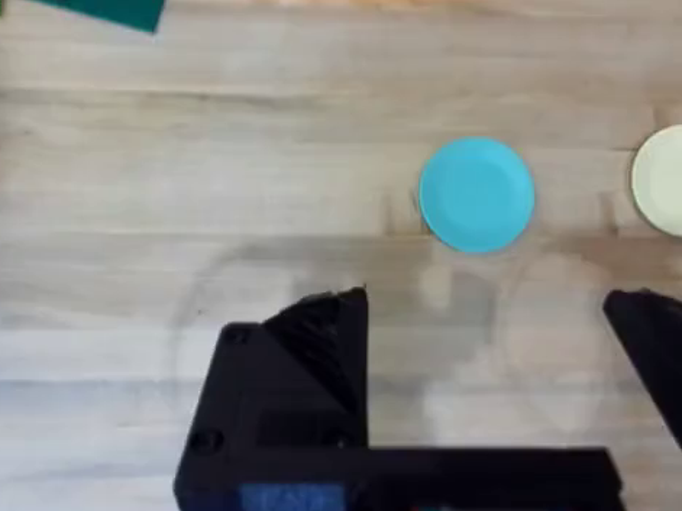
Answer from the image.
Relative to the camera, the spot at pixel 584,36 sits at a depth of 535 millimeters.
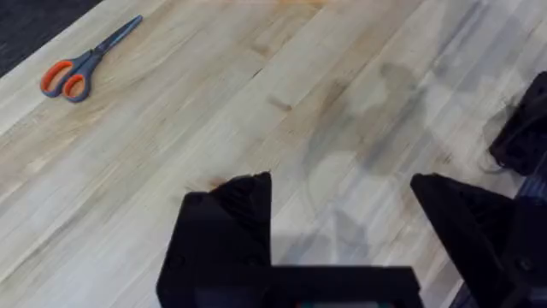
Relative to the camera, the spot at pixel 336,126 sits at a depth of 515 millimeters.
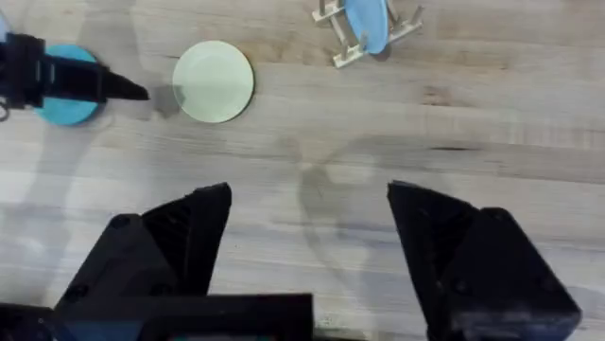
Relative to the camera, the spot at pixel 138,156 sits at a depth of 501 millimeters.
